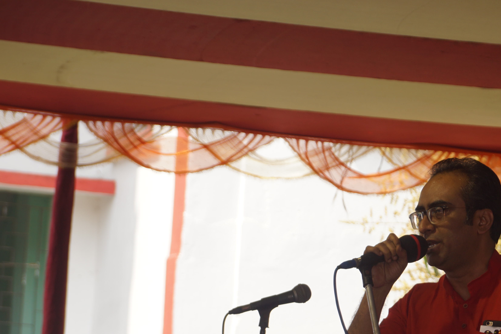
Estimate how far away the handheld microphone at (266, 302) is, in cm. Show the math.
Opposite edges: (228, 314), (307, 285)
Actual size parallel to the image plane ≈ 20.0 cm
Apparent size = √((307 - 228)² + (314 - 285)²) = 84 px
Focal length ≈ 3200 px
Depth = focal length · actual size / apparent size = 3200 · 20.0 / 84 = 761.9 cm
